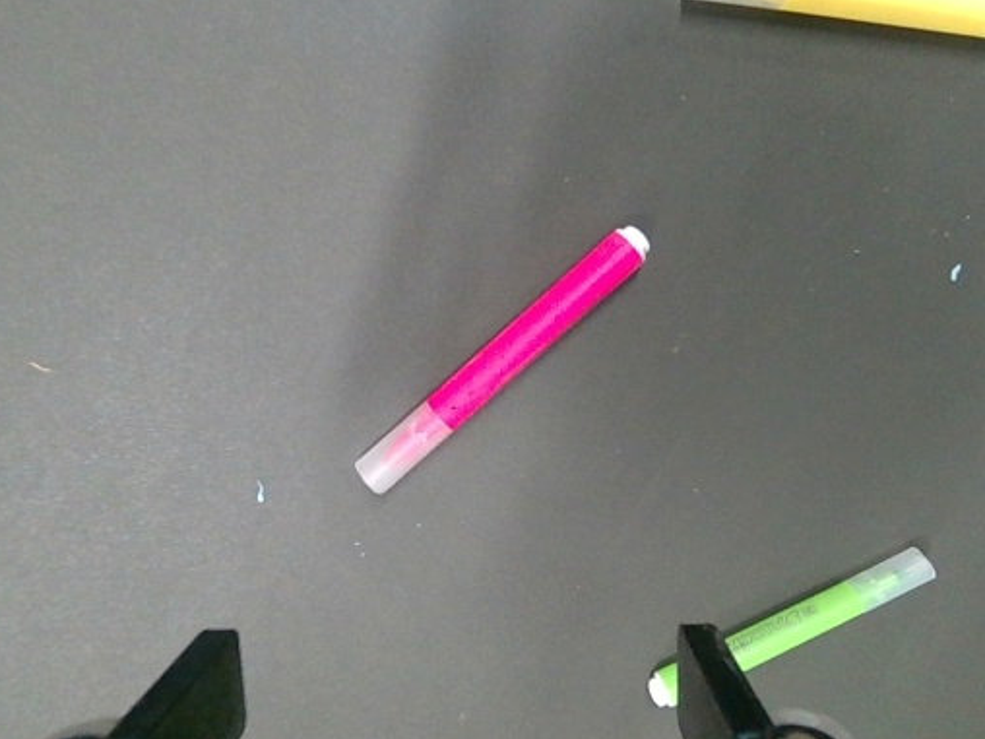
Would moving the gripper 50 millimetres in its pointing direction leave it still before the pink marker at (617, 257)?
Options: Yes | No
Yes
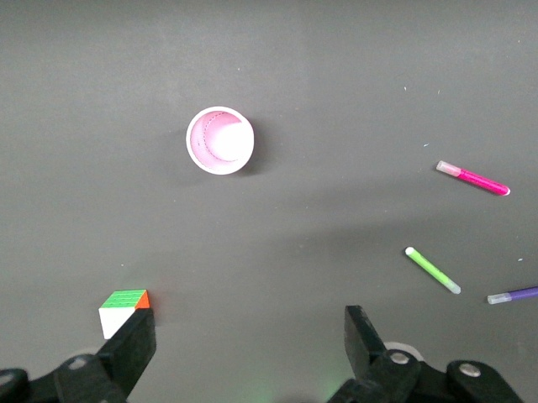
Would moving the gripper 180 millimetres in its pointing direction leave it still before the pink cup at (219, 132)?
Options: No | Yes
Yes
